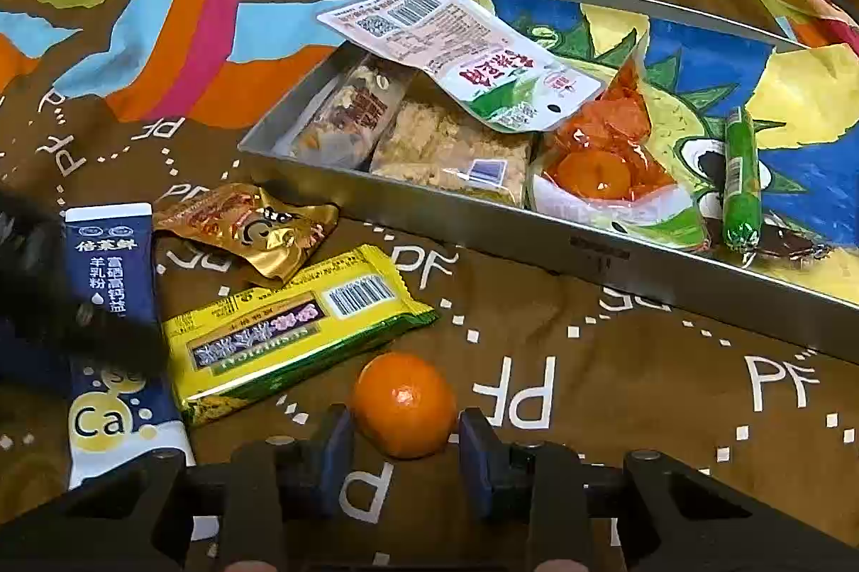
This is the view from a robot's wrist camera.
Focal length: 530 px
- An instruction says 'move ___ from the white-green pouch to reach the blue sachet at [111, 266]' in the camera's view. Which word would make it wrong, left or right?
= right
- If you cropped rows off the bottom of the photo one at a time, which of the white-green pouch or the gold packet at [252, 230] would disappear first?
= the gold packet
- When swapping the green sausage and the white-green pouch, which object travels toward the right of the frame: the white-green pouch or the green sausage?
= the white-green pouch
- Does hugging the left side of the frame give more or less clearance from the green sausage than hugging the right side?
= more
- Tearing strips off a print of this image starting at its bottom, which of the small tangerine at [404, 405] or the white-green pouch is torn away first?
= the small tangerine
